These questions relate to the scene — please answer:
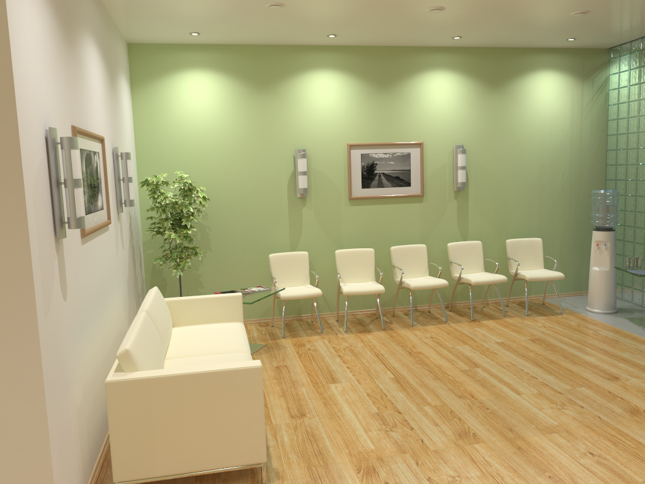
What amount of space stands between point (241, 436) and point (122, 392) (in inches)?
28.5

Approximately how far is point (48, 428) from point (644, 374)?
4686 millimetres

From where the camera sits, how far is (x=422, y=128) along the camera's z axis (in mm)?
7096

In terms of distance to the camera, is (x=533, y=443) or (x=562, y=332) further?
(x=562, y=332)

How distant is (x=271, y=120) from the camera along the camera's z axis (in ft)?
22.0

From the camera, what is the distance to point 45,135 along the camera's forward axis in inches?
113

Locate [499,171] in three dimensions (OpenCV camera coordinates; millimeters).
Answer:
(2342, -928, 7379)

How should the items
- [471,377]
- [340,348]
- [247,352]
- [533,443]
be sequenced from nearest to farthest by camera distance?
[533,443] < [247,352] < [471,377] < [340,348]

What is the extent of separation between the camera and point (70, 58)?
3.51 meters

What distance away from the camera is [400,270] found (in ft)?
23.0

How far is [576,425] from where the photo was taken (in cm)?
397

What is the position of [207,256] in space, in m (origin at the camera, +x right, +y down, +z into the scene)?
(-1.39, 0.17, 6.75)

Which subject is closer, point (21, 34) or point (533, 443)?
point (21, 34)

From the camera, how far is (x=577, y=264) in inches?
306

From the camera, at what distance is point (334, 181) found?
6.95m

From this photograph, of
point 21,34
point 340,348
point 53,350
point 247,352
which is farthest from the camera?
point 340,348

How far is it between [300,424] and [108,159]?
2.65 meters

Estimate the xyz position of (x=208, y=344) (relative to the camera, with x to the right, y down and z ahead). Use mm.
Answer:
(-905, 810, 4422)

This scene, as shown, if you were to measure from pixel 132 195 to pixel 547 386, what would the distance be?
12.9 ft

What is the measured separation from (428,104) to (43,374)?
18.7 ft

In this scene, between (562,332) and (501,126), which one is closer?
(562,332)

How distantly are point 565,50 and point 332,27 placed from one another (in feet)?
11.3

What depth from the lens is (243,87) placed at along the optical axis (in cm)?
660
